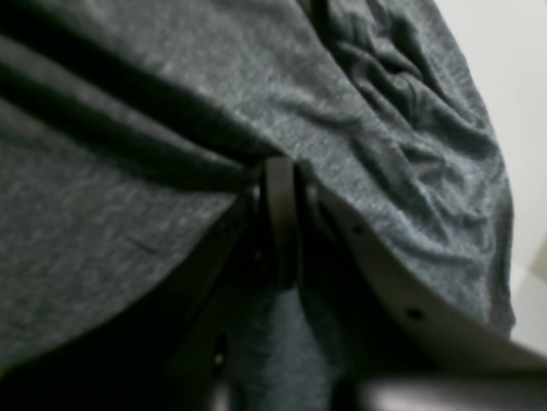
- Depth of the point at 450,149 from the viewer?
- about 243 millimetres
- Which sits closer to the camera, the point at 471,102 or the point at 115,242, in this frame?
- the point at 115,242
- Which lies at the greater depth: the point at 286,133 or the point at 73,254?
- the point at 286,133
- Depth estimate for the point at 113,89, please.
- about 145 millimetres
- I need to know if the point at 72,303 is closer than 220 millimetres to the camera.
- yes
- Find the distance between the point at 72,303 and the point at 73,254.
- about 21 millimetres
